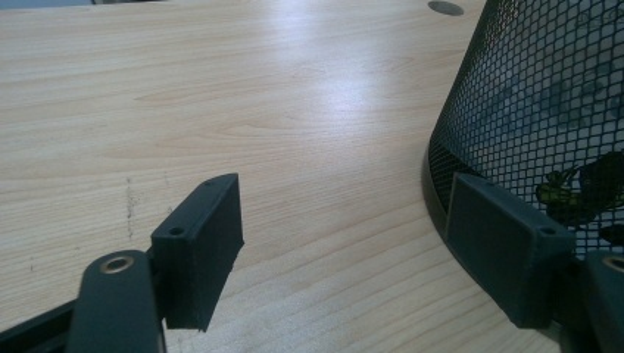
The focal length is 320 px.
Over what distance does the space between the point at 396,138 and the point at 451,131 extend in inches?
2.00

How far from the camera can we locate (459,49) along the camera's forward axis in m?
0.351

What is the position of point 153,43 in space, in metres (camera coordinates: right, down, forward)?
(-0.144, -0.121, 0.289)

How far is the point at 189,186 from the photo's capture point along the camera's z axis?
0.189 m

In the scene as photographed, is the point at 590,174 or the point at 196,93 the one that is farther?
the point at 196,93

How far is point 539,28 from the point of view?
130 millimetres

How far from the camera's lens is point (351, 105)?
10.14 inches

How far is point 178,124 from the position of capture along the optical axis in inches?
8.73

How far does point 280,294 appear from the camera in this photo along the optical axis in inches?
6.02

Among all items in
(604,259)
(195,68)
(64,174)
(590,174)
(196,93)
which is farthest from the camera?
(195,68)

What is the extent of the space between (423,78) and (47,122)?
29.9cm

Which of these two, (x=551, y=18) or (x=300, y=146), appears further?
(x=300, y=146)

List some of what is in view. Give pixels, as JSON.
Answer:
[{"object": "mesh bin", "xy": [546, 111]}]

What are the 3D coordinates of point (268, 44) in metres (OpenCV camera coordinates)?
(-0.041, -0.127, 0.308)

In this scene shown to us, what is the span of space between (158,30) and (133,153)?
0.169m

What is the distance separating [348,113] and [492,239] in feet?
0.600

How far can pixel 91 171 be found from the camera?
18.8 cm

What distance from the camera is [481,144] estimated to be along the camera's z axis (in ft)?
0.543
